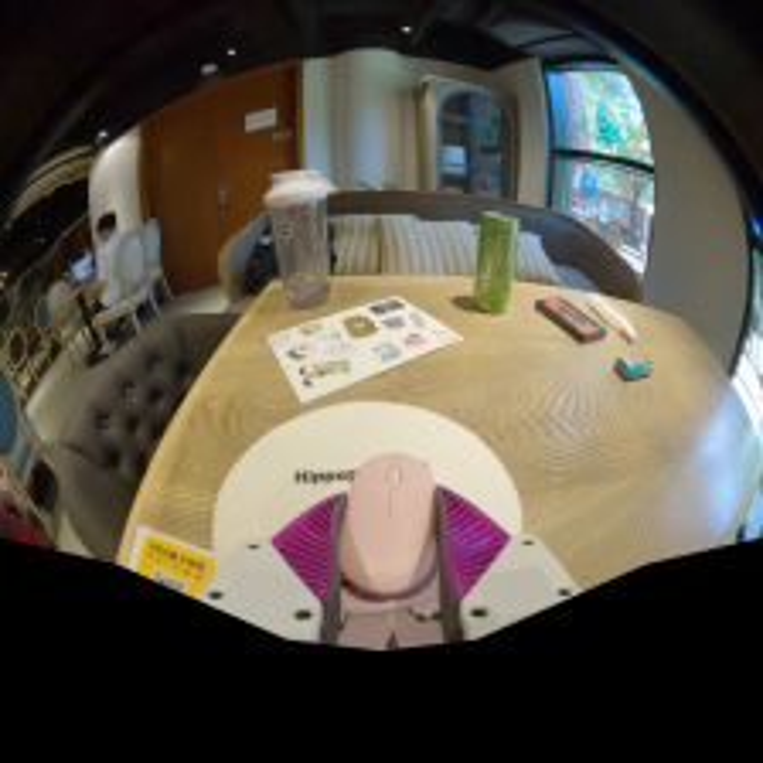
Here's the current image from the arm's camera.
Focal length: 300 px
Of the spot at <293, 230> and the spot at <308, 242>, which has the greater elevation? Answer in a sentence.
The spot at <293, 230> is higher.
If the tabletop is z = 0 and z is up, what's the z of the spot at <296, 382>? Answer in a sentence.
Its height is 0.0 centimetres.
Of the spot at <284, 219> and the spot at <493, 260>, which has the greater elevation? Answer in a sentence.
The spot at <284, 219> is higher.
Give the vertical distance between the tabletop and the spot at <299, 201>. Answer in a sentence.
It's 17.0 centimetres up.
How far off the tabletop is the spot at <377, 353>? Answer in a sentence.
It's 0.0 centimetres up.
